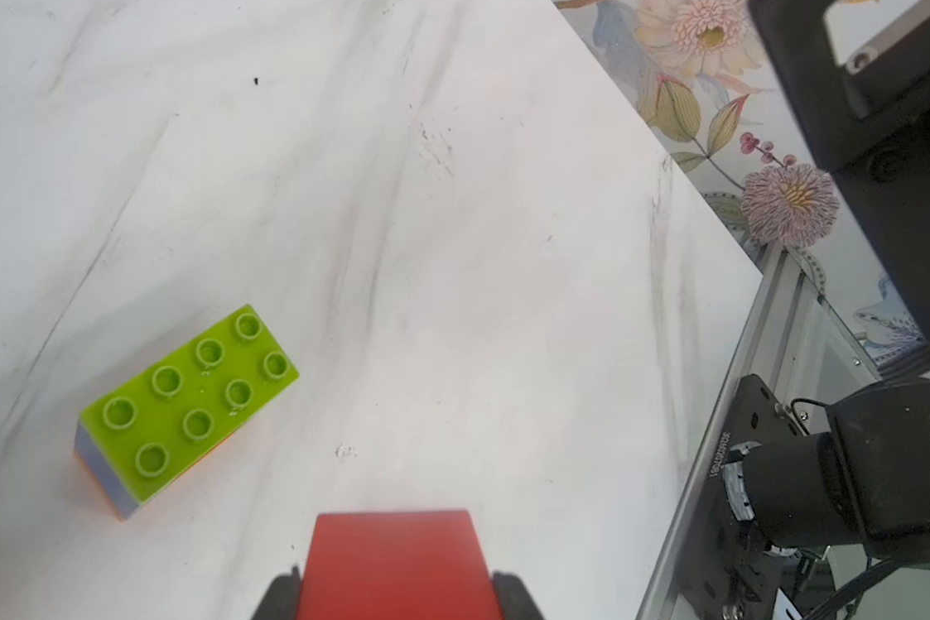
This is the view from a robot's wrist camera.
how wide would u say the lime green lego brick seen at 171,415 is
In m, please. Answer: I'd estimate 0.03 metres.
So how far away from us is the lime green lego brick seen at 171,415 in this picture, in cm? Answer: Roughly 18 centimetres from the viewpoint.
